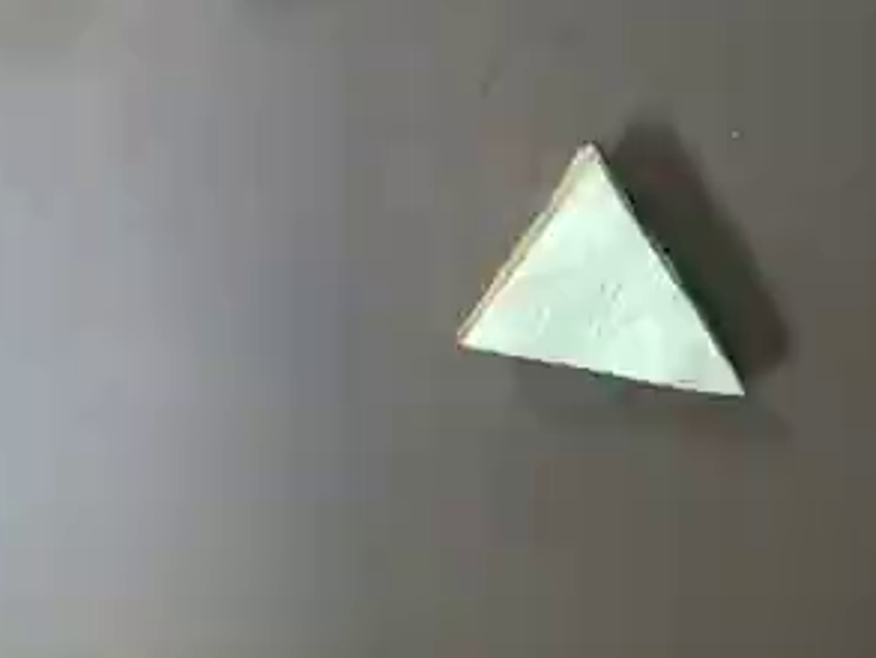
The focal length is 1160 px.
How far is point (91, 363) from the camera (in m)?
0.650
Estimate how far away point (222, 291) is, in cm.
63.9
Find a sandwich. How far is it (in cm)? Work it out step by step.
Position in the image: (593, 291)
Endpoints: (522, 241), (742, 386)
Span in the image = √((742 − 522)² + (386 − 241)²) = 263 px
True span ≈ 13.4 cm
Depth = focal length × true span / span in the image = 1160 × 13.4 / 263 = 59.1 cm
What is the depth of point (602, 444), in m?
0.643
